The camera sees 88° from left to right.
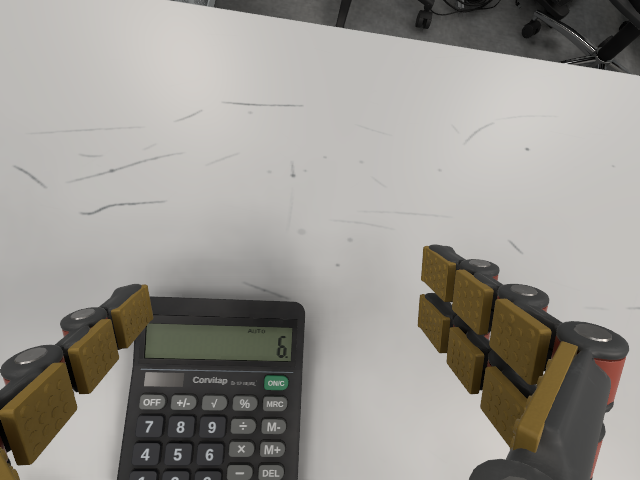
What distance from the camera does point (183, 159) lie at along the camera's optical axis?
294mm

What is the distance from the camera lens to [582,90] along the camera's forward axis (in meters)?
0.352

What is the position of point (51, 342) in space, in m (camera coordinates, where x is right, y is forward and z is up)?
(-0.199, 0.247, -0.076)

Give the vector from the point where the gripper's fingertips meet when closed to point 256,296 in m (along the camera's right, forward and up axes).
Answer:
(-0.036, 0.102, -0.019)

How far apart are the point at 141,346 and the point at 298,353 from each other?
0.108m

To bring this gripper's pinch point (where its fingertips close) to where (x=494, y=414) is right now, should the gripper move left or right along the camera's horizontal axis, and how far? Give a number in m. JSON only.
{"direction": "right", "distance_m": 0.074}

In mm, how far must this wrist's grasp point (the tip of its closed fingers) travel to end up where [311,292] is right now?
108

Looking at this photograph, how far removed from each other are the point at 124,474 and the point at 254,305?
0.442ft

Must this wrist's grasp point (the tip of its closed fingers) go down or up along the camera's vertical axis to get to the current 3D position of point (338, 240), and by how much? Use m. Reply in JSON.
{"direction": "up", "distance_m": 0.026}

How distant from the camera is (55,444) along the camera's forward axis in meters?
0.230

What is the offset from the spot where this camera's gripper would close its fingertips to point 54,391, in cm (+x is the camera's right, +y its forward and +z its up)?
(-6.2, -6.9, -1.8)

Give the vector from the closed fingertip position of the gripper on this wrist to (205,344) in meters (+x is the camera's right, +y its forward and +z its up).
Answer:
(-0.065, 0.067, -0.047)

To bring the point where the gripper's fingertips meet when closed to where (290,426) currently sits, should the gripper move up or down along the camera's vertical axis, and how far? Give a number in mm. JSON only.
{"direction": "down", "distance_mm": 102}

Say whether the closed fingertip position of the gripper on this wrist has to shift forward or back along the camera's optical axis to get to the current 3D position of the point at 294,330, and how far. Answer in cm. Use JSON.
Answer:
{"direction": "forward", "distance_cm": 7.0}

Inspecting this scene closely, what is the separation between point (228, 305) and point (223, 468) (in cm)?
10.7

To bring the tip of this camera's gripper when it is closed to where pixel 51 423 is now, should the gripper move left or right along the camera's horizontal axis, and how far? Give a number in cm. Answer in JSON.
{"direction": "left", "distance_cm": 6.2}

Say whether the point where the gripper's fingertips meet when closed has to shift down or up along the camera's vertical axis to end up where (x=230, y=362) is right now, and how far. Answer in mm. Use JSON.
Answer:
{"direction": "down", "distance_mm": 59}

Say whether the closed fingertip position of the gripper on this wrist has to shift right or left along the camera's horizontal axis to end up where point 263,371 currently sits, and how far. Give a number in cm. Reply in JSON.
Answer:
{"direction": "left", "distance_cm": 2.5}

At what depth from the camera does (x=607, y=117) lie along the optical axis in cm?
34.5

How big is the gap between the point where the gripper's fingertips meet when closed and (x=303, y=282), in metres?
0.108
